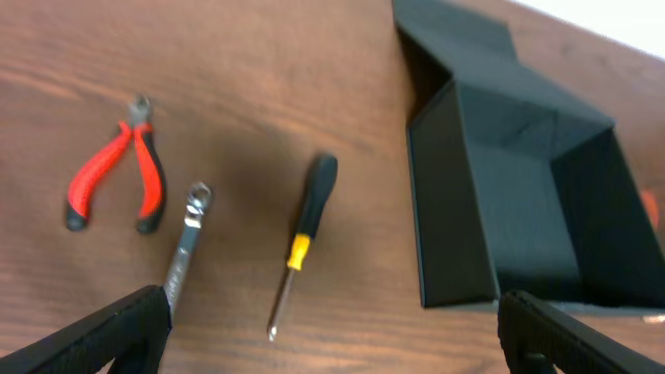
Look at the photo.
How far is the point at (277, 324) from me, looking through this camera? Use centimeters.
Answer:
About 23.4 cm
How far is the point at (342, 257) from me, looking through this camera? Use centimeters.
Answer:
About 27.1 cm
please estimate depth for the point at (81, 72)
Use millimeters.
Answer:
About 259 mm
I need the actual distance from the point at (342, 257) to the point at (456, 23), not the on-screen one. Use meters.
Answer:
About 0.378 m
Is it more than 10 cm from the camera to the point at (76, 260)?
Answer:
Yep
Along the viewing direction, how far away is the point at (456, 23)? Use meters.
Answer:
About 0.463 m
